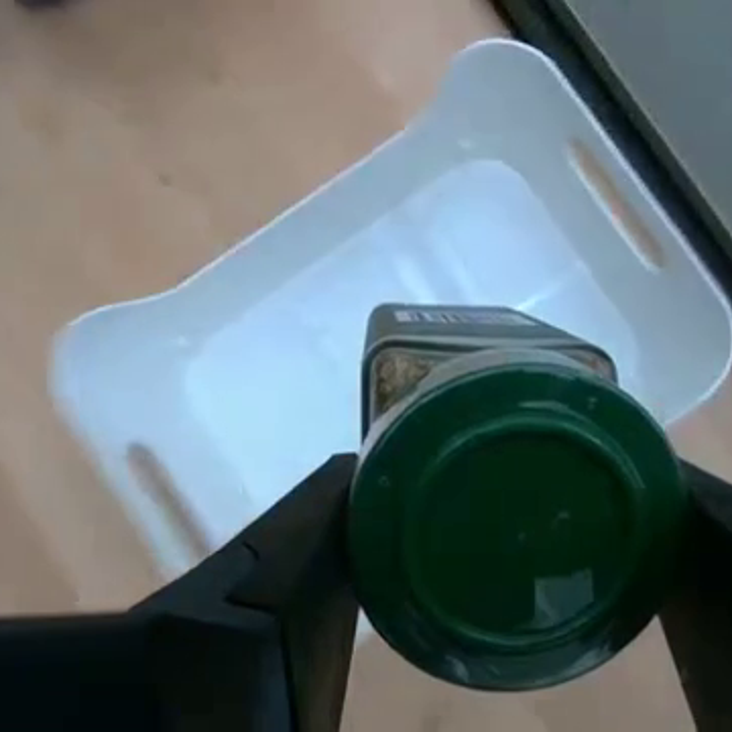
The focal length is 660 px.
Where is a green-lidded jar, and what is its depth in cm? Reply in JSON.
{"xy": [521, 501], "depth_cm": 8.1}
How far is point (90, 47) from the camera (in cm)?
30.4
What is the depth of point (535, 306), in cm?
28.7
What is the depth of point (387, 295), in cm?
28.9
